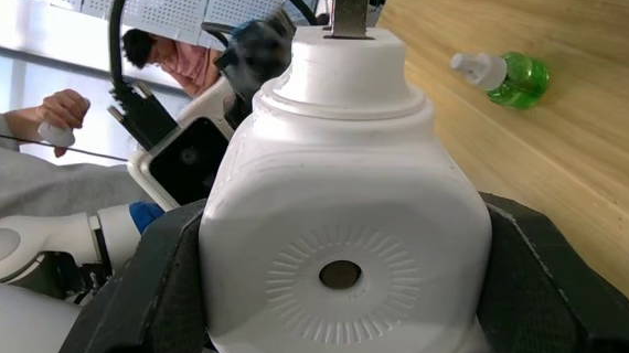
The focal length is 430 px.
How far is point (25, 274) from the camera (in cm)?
33.1
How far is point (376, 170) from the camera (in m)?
0.074
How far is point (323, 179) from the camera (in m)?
0.074
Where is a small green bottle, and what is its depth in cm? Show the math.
Pixel: (513, 79)
Edge pixels: (450, 64), (546, 88)
Apparent span = √((546 - 450)² + (88 - 64)²) = 99 px
Actual span ≈ 8.2 cm
Depth = focal length · actual span / apparent span = 430 · 8.2 / 99 = 35.6 cm
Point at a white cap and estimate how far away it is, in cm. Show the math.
Pixel: (487, 70)
Edge pixels: (453, 57), (504, 78)
Apparent span = √((504 - 453)² + (78 - 57)²) = 55 px
Actual span ≈ 4.4 cm
Depth = focal length · actual span / apparent span = 430 · 4.4 / 55 = 34.4 cm
